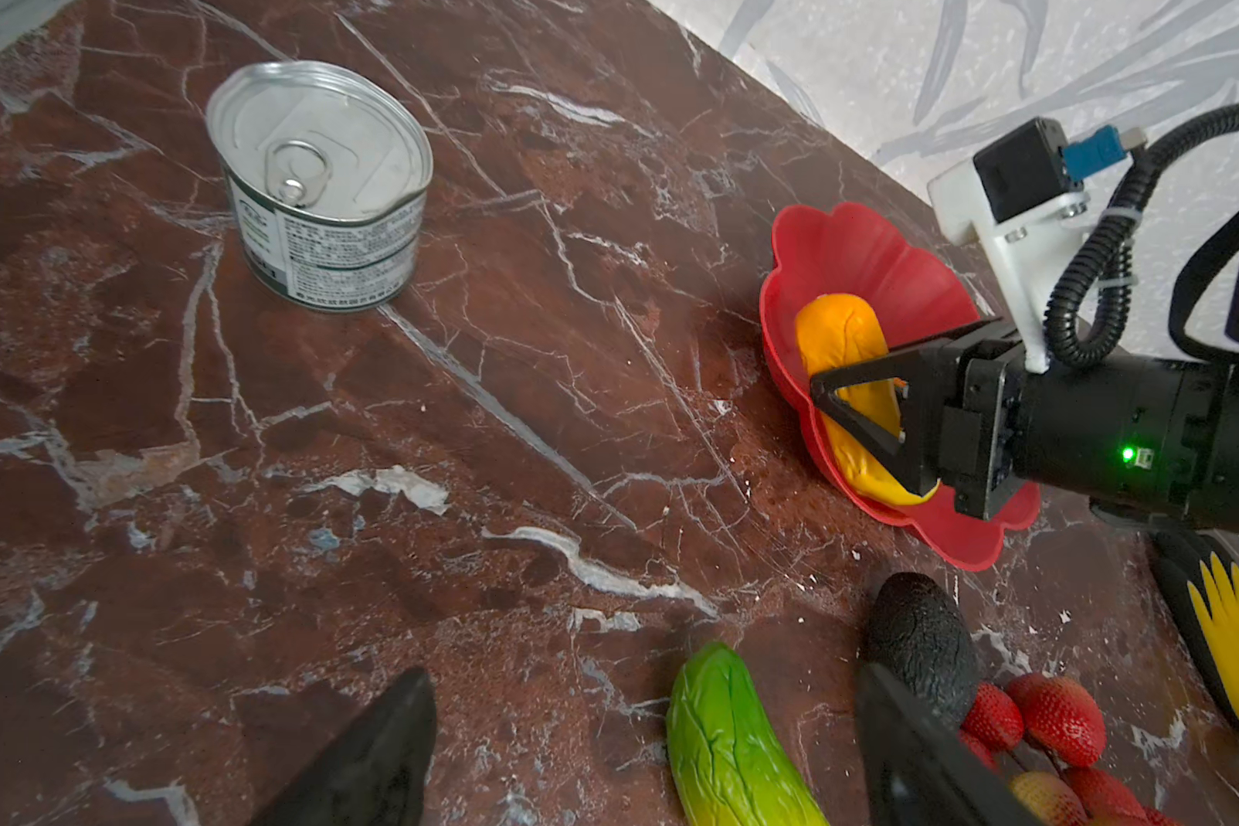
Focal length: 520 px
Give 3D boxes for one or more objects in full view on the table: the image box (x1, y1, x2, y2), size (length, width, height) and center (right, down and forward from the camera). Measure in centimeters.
- metal tin can: [206, 61, 433, 311], [7.6, 7.2, 6.3], [-12.7, -8.7, 23.4] cm

